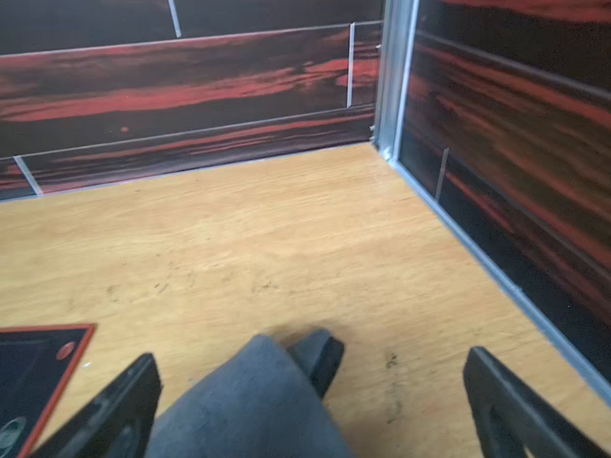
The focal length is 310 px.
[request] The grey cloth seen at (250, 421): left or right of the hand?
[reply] left
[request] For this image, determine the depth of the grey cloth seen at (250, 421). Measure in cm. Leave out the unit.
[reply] 16.3
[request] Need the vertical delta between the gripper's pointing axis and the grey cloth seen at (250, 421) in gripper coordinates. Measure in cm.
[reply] down: 8.5
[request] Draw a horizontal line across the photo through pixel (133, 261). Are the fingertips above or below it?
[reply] below
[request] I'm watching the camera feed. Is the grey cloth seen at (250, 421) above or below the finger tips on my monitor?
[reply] below
